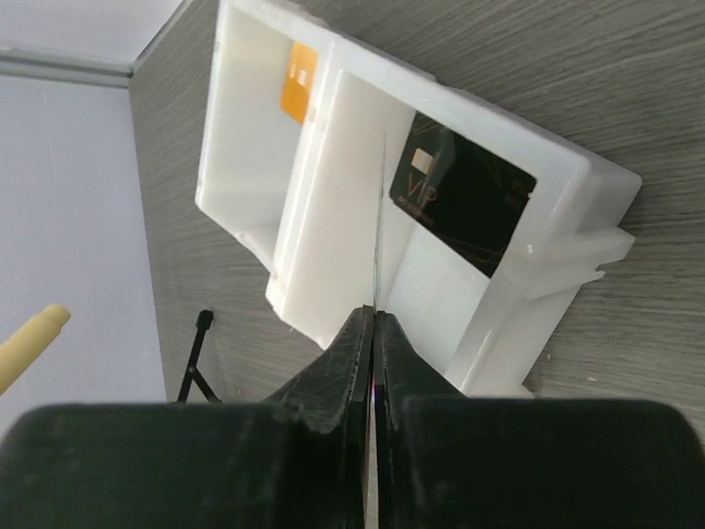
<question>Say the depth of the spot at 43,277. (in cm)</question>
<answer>71.1 cm</answer>
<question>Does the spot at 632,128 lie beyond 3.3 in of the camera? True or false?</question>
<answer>true</answer>
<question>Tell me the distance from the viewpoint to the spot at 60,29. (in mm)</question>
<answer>614 mm</answer>
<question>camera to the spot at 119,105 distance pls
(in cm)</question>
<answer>77.1 cm</answer>
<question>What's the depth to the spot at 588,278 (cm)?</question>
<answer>16.3 cm</answer>
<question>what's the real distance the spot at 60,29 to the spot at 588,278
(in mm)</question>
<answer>703 mm</answer>
